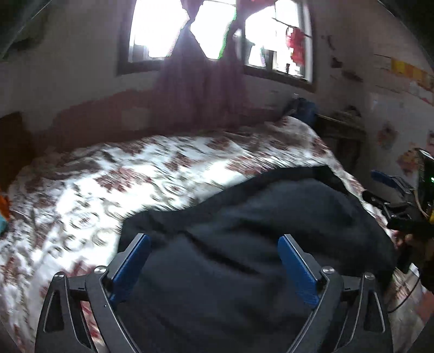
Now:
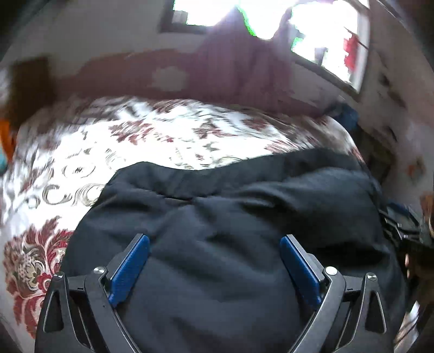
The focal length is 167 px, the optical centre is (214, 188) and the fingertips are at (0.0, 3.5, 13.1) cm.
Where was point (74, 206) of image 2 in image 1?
[94, 248]
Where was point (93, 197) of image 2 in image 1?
[106, 239]
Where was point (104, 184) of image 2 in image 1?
[112, 229]
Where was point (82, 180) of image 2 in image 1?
[93, 228]
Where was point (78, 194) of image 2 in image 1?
[92, 239]
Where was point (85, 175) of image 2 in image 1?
[93, 224]
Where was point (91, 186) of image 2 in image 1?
[100, 230]
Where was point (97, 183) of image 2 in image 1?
[104, 227]
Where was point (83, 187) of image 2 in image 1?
[94, 233]
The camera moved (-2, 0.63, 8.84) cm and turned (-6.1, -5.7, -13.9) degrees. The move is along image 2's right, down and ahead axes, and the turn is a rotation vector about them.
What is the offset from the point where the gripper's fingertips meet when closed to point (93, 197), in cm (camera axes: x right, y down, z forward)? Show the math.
Same point in image 1: (106, 239)
Lens distortion: too large to triangulate
Estimated depth ≈ 19.4 cm
Right of the camera ≈ -17.5 cm
Down from the camera ≈ 1.3 cm
From the fingertips = (right, down, depth) - fingertips = (-17.5, 1.3, 19.4) - (0.0, 3.5, 13.1) = (-17.5, -2.2, 6.3) cm
Would the fingertips close on that exact spot? no
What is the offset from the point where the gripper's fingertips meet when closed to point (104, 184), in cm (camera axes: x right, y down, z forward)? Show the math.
Same point in image 1: (112, 229)
Lens distortion: too large to triangulate
Estimated depth ≈ 22.0 cm
Right of the camera ≈ -17.3 cm
Down from the camera ≈ -0.6 cm
From the fingertips = (right, down, depth) - fingertips = (-17.3, -0.6, 22.0) - (0.0, 3.5, 13.1) = (-17.3, -4.1, 8.9) cm
Would the fingertips close on that exact spot? no
